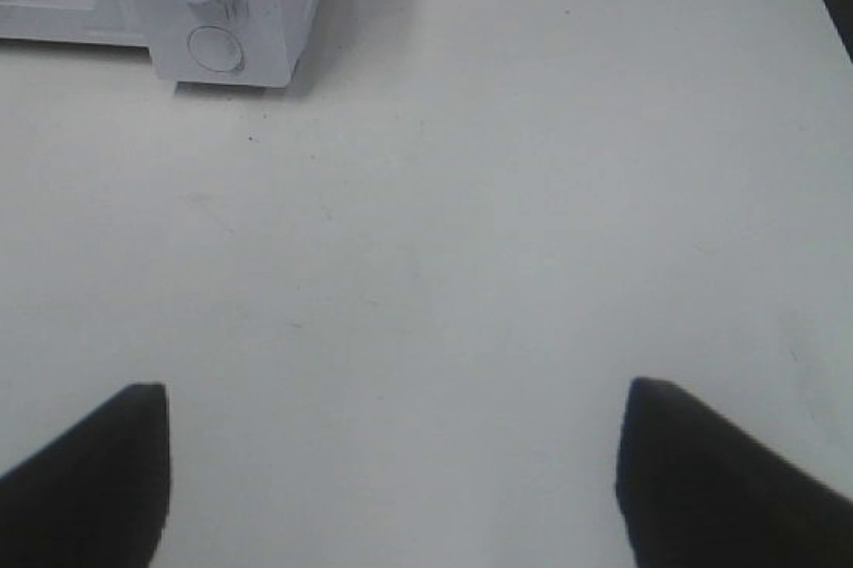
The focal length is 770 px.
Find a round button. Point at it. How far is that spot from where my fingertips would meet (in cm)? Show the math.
Where the fingertips would meet: pixel (396, 436), depth ≈ 12.0 cm
Round button: pixel (213, 46), depth ≈ 50.5 cm
Ahead = object depth − fingertip depth = 50.5 − 12.0 = 38.5 cm
Right of the fingertips ≈ -11.9 cm
Down from the fingertips ≈ -15.5 cm
Straight-line distance = √(ahead² + right² + down²) = √(38.5² + (-11.9)² + (-15.5)²) = 43.2 cm
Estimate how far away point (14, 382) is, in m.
0.399
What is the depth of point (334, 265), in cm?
44.7
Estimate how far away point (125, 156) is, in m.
0.508
